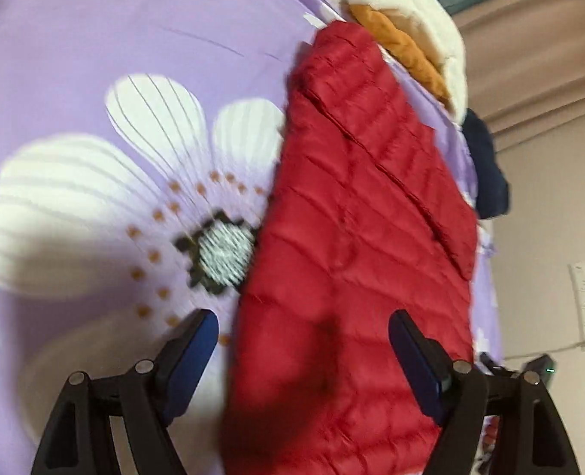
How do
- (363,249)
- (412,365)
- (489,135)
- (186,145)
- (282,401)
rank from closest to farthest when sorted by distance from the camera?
(412,365) → (282,401) → (186,145) → (363,249) → (489,135)

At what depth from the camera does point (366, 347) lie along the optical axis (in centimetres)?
14.6

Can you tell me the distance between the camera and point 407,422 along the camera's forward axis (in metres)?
0.141

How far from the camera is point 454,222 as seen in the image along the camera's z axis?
0.303 m

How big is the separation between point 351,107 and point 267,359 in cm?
21.1

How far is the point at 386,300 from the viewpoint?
176 mm

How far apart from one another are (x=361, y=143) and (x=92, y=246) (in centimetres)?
21.4

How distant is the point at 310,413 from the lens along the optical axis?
0.105m

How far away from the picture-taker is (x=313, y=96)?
0.646 ft

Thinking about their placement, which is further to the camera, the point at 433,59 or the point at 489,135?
the point at 489,135

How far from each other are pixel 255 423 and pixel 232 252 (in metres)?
0.085

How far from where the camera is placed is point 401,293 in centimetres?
18.9

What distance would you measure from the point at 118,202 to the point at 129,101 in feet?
0.209

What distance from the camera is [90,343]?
0.241 feet

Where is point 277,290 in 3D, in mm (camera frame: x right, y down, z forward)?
(-8, 25, 126)

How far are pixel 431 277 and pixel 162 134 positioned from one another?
0.825 feet

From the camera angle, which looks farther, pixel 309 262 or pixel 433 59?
pixel 433 59

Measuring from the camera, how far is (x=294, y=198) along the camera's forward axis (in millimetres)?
153

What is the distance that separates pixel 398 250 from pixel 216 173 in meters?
0.154

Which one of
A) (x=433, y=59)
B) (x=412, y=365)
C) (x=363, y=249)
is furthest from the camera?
(x=433, y=59)

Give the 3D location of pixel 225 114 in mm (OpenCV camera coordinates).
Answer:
(-46, -83, 160)

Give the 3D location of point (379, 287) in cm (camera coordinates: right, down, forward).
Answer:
(6.1, 3.5, 17.7)

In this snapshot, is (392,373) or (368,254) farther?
(368,254)
